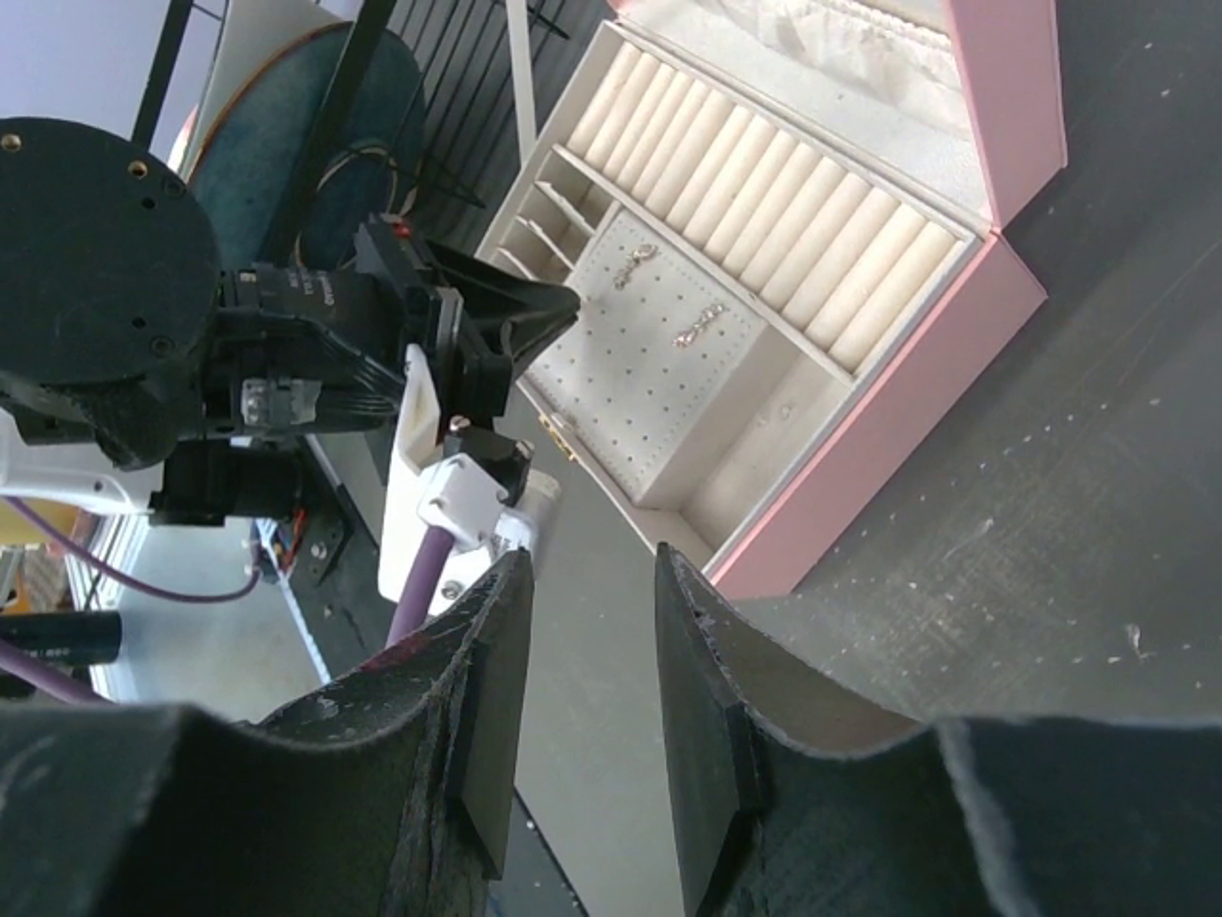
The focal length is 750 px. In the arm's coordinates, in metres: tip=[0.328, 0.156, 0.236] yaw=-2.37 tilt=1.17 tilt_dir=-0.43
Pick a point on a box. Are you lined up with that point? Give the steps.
Box: at (770, 195)
Where the gripper would land if lowered vertically: (927, 577)
Offset right in the picture ~ -0.033 m
Offset up in the picture ~ 0.157 m
Picture right, in the arm's axes = (cos(yaw), sin(yaw)) = (cos(-2.37), sin(-2.37)) = (-0.717, -0.697)
Picture up, in the arm's axes = (-sin(yaw), cos(yaw)) = (0.697, -0.717)
Move = offset right * picture right + offset up * picture up = -0.033 * (-0.717, -0.697) + 0.157 * (0.697, -0.717) = (0.133, -0.090) m
Target = tip + move = (0.328, 0.156) + (0.133, -0.090) = (0.461, 0.066) m
Length of the move = sqrt(0.133**2 + (-0.090)**2) = 0.161 m
Lined up (within 0.02 m)? 0.161 >= 0.02, so no
